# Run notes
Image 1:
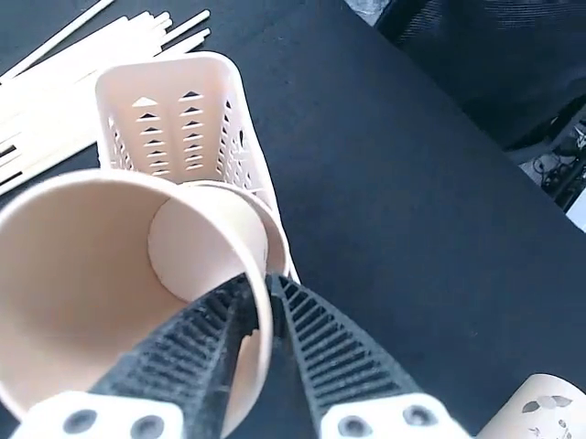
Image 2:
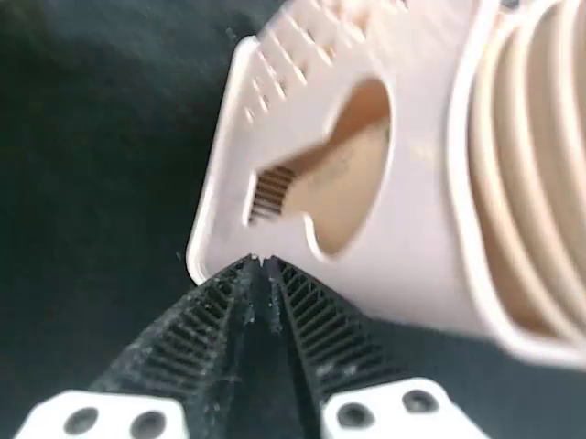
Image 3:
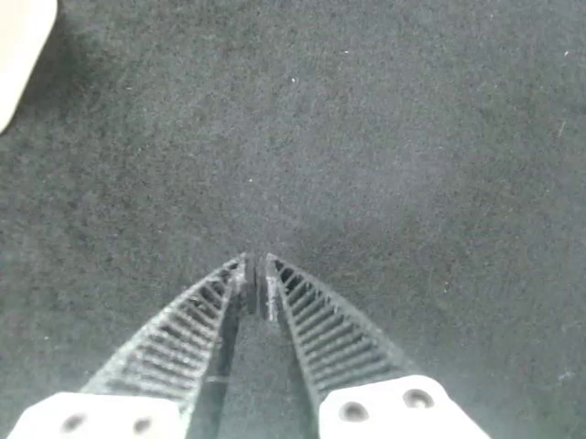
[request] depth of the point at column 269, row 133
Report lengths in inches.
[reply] 6 inches, roughly.
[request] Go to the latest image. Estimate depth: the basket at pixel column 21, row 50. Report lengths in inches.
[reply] Its depth is about 6 inches.
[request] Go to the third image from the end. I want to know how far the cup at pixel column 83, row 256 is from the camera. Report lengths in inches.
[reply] 6 inches or so.
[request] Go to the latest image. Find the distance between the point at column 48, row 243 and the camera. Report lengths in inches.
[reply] About 6 inches from the camera.
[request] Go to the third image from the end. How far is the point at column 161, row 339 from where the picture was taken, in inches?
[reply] Estimated at 4 inches.
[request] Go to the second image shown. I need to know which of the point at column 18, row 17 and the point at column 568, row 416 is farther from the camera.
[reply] the point at column 568, row 416
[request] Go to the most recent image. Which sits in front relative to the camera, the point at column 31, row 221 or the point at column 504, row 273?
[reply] the point at column 31, row 221
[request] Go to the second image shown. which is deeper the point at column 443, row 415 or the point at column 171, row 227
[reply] The point at column 171, row 227 sits farther back.
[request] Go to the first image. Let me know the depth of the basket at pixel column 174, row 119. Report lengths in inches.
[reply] Depth: 10 inches.
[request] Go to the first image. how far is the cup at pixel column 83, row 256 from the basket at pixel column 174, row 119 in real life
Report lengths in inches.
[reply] Best guess: 5 inches.
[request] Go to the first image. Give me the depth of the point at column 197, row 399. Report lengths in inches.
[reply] About 3 inches.
